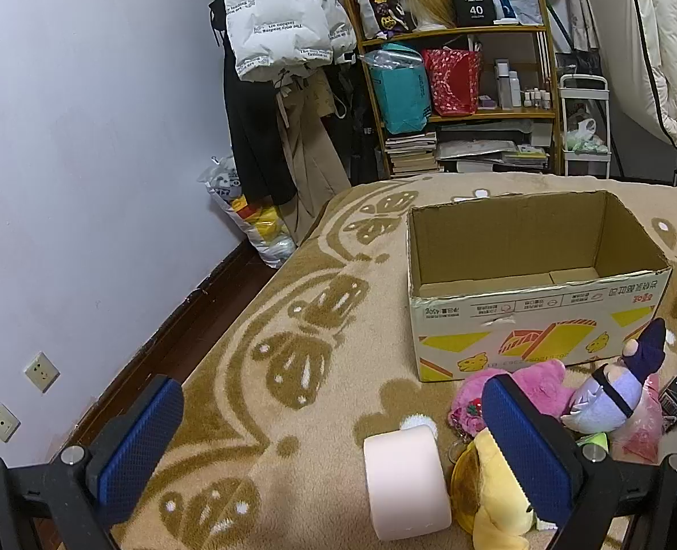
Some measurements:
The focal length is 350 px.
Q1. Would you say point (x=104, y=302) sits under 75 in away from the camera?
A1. Yes

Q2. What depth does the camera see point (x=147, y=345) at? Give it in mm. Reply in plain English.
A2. Measured from the camera, point (x=147, y=345) is 1064 mm away.

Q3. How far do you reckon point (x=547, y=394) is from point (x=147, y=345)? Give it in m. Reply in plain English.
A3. Taking depth into account, point (x=547, y=394) and point (x=147, y=345) are 1.174 m apart.

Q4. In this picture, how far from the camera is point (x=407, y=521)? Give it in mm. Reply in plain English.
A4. Point (x=407, y=521) has a depth from the camera of 181 mm.

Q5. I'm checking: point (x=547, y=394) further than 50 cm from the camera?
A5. No

